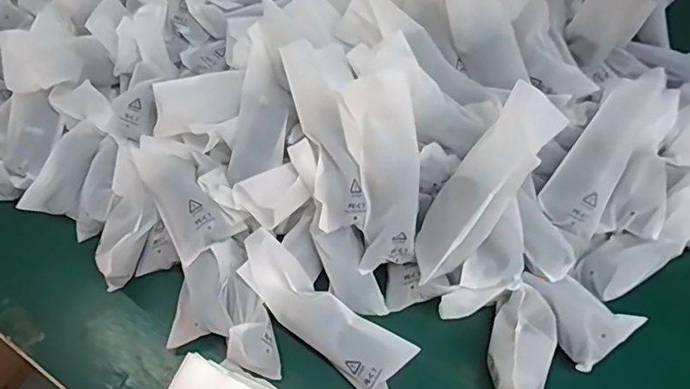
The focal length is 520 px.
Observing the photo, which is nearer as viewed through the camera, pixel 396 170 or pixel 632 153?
pixel 396 170

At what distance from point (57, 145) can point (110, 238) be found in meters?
0.114

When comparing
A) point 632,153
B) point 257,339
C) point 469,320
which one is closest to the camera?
point 257,339

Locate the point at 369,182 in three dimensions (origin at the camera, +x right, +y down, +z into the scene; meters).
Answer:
(0.017, -0.009, 0.385)

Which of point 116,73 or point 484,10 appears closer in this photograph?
point 484,10

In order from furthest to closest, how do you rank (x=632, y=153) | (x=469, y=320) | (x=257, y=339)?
(x=632, y=153) → (x=469, y=320) → (x=257, y=339)

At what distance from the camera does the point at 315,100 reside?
399mm

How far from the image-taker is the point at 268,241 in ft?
1.292

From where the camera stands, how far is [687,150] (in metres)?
0.465

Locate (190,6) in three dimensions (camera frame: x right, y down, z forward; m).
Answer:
(-0.143, -0.173, 0.461)

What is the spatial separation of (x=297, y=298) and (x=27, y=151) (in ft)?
0.914

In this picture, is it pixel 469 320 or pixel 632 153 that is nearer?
pixel 469 320

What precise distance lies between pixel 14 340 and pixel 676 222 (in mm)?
530

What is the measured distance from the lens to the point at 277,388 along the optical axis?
38.7 cm

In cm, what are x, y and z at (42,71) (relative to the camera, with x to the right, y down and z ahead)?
(-26.3, -10.7, 42.2)

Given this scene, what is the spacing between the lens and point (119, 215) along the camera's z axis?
422 millimetres

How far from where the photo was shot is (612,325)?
1.281 feet

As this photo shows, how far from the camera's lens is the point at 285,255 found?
1.306 feet

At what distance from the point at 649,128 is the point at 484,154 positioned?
0.182 meters

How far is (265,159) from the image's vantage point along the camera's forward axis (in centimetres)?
42.5

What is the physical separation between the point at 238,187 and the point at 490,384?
0.237 m

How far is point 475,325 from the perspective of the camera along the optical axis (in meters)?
0.407

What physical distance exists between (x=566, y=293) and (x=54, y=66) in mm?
455
